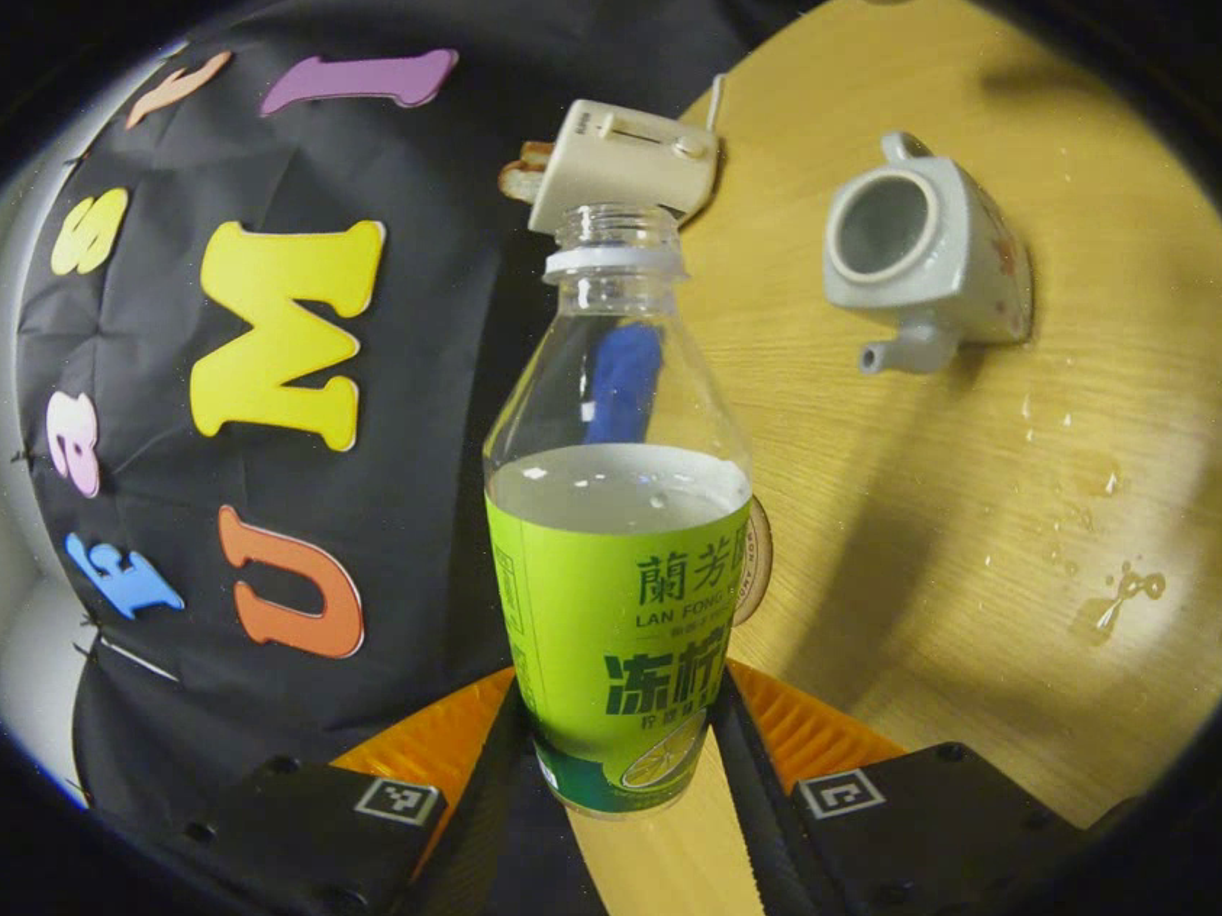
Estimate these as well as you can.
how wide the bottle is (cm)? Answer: 5.2
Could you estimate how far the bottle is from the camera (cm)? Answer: 8.4
